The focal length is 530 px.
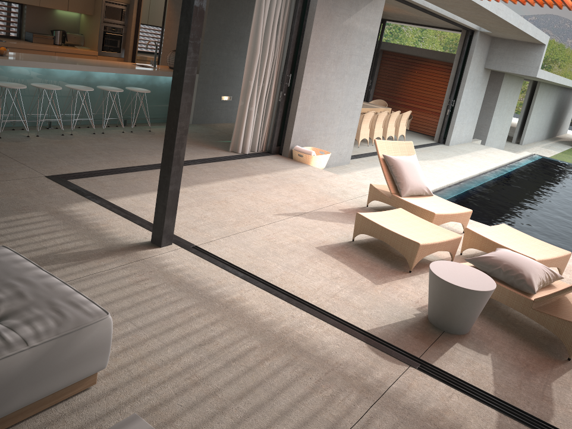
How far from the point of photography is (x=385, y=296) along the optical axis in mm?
4200

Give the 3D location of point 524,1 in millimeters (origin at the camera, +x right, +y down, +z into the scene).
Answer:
(3066, -2730, 6509)

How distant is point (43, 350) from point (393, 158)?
4.76m

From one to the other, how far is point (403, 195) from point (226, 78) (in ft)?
16.2

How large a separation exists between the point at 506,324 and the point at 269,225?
7.50ft

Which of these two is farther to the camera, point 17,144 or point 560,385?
point 17,144

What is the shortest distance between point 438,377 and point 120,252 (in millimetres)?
2408

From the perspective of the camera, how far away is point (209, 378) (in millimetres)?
2839

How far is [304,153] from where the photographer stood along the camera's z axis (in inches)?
318

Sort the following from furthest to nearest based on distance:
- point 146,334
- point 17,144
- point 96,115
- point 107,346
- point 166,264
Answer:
1. point 96,115
2. point 17,144
3. point 166,264
4. point 146,334
5. point 107,346

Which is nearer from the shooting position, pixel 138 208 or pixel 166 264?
pixel 166 264

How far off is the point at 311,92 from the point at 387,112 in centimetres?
478

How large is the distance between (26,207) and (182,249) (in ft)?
4.70

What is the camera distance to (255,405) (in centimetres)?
271

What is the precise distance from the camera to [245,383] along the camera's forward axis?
112 inches

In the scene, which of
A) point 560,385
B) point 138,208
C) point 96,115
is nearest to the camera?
point 560,385

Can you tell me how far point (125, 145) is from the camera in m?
7.07

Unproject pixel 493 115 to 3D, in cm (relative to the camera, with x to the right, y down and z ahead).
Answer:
(729, -346, 1813)

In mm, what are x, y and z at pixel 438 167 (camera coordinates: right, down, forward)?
(3366, -1043, 11520)

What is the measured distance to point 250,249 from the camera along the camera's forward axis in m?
4.57

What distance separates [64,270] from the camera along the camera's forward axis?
362cm

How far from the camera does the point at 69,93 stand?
291 inches
